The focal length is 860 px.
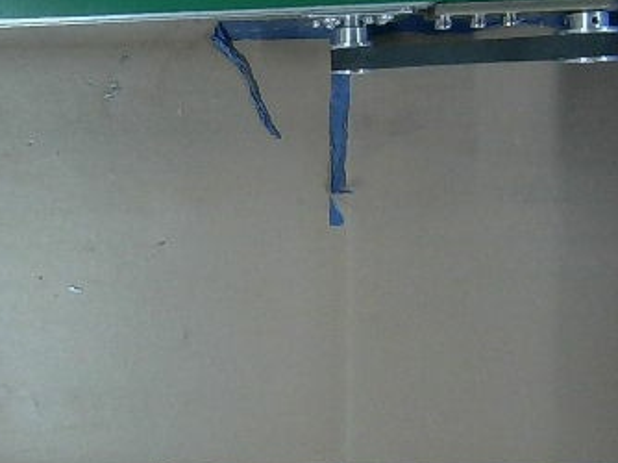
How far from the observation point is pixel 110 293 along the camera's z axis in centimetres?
45.4

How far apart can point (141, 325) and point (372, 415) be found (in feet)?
0.439

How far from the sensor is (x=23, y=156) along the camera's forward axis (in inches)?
17.36

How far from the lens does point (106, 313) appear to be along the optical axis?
1.495ft

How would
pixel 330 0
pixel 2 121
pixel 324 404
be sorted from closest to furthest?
pixel 330 0 < pixel 2 121 < pixel 324 404

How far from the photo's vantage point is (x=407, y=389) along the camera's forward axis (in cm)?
47.0

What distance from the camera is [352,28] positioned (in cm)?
38.9

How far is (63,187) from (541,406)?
0.279 m

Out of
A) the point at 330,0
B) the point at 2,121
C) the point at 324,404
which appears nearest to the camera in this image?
the point at 330,0

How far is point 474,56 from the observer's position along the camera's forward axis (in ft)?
1.263

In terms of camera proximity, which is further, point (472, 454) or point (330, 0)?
point (472, 454)

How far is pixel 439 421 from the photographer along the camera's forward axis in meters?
0.473

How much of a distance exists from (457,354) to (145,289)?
0.170m

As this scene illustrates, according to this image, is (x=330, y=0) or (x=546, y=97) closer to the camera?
(x=330, y=0)

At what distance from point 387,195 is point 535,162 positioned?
78 millimetres

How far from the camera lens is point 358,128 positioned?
0.447m

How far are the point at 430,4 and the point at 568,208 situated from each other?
149mm

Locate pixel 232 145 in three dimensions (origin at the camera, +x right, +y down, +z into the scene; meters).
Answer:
(-0.040, -0.045, 0.446)

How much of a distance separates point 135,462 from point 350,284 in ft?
0.500

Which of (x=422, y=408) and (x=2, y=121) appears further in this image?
(x=422, y=408)

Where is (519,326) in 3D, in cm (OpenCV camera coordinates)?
(11.0, 5.0, 46.7)

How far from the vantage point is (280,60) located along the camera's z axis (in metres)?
0.440

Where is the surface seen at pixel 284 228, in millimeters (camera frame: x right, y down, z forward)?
(-13, -1, 453)
